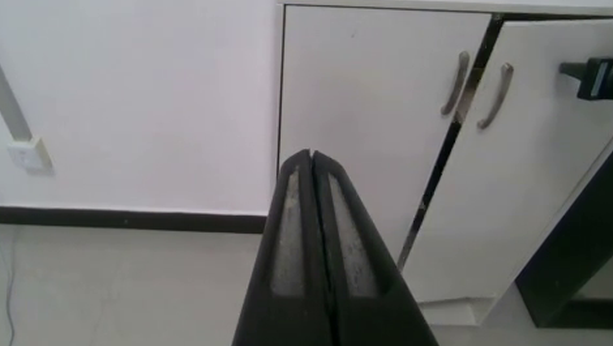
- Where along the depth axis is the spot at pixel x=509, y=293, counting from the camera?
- 1099 millimeters
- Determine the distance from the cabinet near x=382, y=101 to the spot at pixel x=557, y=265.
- 633 millimeters
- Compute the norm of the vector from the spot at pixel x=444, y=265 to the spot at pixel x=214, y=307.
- 519 millimeters
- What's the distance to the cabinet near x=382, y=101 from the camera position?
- 559 millimeters
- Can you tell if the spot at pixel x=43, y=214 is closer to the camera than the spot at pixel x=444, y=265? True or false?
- false
